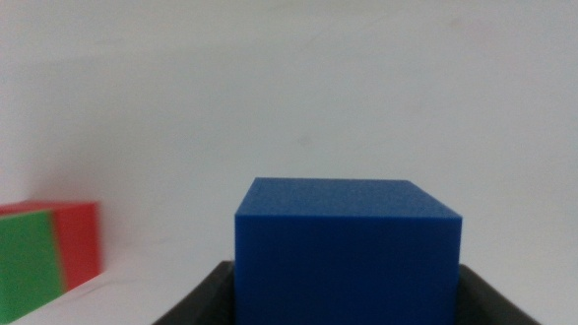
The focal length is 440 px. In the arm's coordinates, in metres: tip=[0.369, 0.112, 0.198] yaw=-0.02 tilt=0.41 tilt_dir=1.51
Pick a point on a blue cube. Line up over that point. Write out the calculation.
Blue cube: at (347, 262)
Where the gripper would land: (336, 299)
Gap right in the image ≈ 0.002 m
Gap up in the image ≈ 0.012 m
Image right, in the arm's axes = (cos(yaw), sin(yaw)) = (cos(-0.02), sin(-0.02)) = (1.000, -0.020)
Image up, in the arm's axes = (-sin(yaw), cos(yaw)) = (0.020, 1.000)
Move = gap right · image right + gap up · image up = 0.002 · (1.000, -0.020) + 0.012 · (0.020, 1.000) = (0.002, 0.012) m
Goal = tip + move = (0.369, 0.112) + (0.002, 0.012) = (0.371, 0.124) m
Distance to move = √(0.002² + 0.012²) = 0.012 m
Already lined up (within 0.02 m)? 0.012 < 0.02, so yes
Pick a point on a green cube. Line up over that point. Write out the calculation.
Green cube: at (32, 282)
Where the gripper would land: (336, 299)
Gap right in the image ≈ -0.162 m
Gap up in the image ≈ -0.018 m, ignoring height (the point only appears above the landing spot because of the viewpoint)
Image right, in the arm's axes = (cos(yaw), sin(yaw)) = (cos(-0.02), sin(-0.02)) = (1.000, -0.020)
Image up, in the arm's axes = (-sin(yaw), cos(yaw)) = (0.020, 1.000)
Move = gap right · image right + gap up · image up = -0.162 · (1.000, -0.020) + (-0.018) · (0.020, 1.000) = (-0.162, -0.015) m
Goal = tip + move = (0.369, 0.112) + (-0.162, -0.015) = (0.207, 0.097) m
Distance to move = √((-0.162)² + (-0.015)²) = 0.163 m
Already lined up (within 0.02 m)? 0.163 ≥ 0.02, so no
